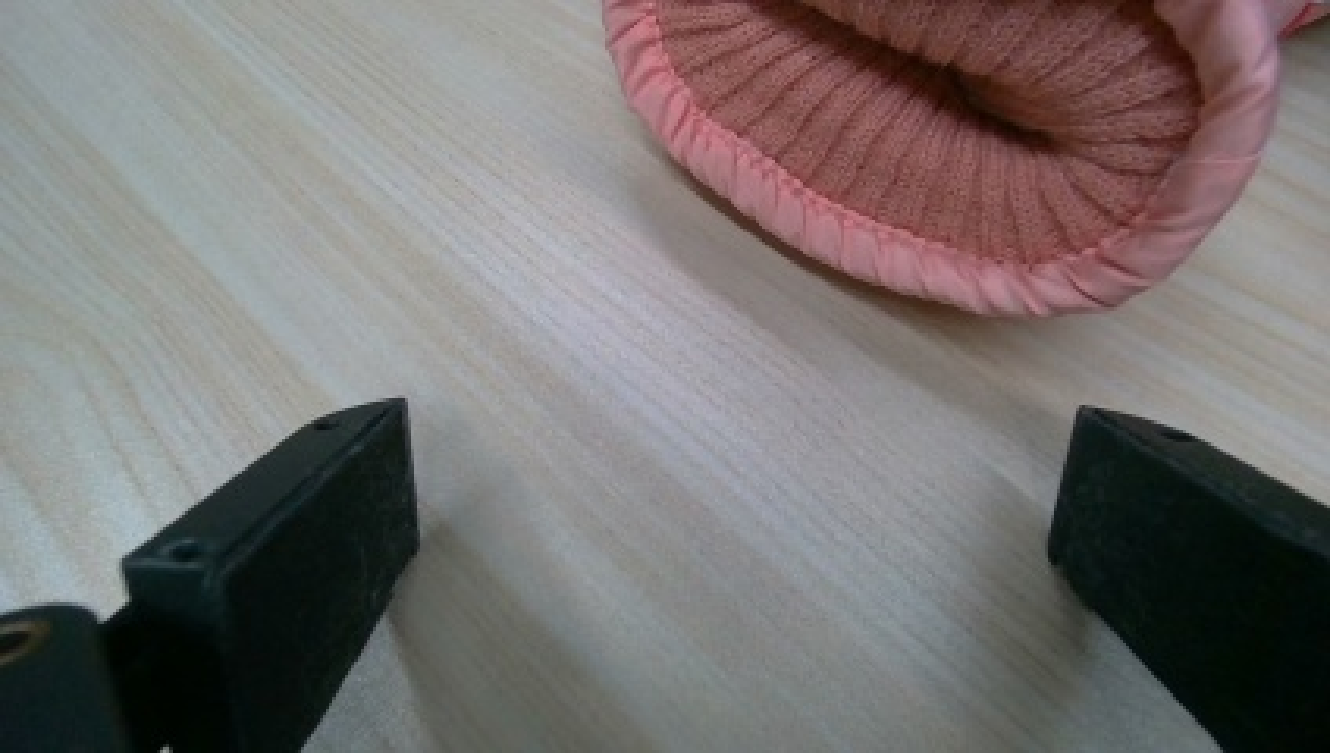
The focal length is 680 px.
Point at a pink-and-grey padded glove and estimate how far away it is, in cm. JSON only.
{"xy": [942, 142], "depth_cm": 9.9}
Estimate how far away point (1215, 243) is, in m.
0.123
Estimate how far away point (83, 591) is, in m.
0.096
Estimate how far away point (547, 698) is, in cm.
9.0
